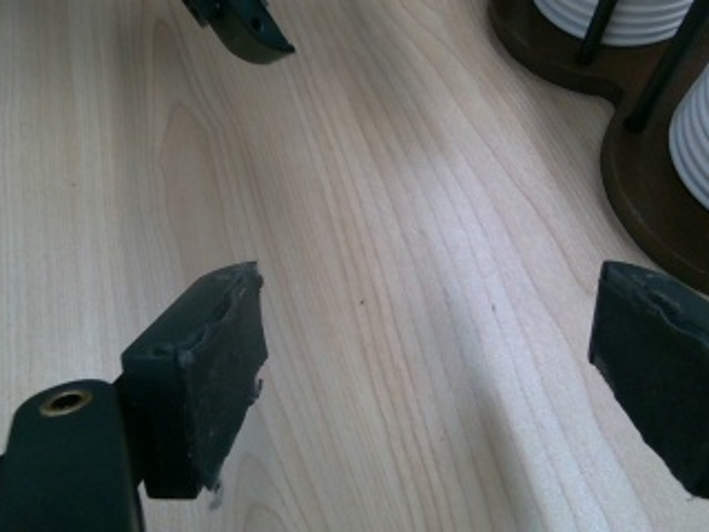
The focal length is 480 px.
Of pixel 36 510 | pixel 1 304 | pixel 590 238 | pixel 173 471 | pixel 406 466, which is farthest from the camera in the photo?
pixel 1 304

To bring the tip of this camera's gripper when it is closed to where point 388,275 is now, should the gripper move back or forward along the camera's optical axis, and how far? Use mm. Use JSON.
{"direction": "forward", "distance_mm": 66}

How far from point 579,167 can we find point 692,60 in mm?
65

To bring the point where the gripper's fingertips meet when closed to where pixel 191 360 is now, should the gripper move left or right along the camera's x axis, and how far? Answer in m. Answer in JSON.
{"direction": "left", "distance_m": 0.039}

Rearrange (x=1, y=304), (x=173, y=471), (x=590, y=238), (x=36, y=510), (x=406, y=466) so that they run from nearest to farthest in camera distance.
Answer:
(x=36, y=510) → (x=173, y=471) → (x=406, y=466) → (x=590, y=238) → (x=1, y=304)

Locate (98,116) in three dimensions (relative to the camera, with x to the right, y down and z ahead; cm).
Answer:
(-11.7, -6.9, 22.9)

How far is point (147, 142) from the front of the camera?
0.718 feet

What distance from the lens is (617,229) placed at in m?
0.173

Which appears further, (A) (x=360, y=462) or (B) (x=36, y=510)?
(A) (x=360, y=462)

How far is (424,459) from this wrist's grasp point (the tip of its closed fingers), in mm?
67

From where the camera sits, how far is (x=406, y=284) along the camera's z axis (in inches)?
6.90

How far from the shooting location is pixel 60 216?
0.684ft

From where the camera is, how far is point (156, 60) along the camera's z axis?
240mm

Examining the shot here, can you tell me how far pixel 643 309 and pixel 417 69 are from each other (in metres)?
0.170

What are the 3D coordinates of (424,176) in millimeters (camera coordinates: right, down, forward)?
(28, -36, 193)

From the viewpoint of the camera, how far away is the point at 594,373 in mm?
153

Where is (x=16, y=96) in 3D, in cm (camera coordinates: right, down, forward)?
(-16.1, -8.1, 24.1)

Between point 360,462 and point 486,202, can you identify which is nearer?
point 360,462

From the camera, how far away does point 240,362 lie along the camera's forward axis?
0.086 m

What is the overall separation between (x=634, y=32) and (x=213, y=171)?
181 millimetres

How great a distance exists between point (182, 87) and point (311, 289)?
123mm

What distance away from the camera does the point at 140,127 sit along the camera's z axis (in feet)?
0.732

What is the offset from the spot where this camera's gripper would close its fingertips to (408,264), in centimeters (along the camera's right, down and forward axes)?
(0.3, -0.7, 6.7)

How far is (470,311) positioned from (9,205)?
0.197m

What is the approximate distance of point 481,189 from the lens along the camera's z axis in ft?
0.614

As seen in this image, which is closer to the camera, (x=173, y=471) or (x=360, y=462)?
(x=173, y=471)
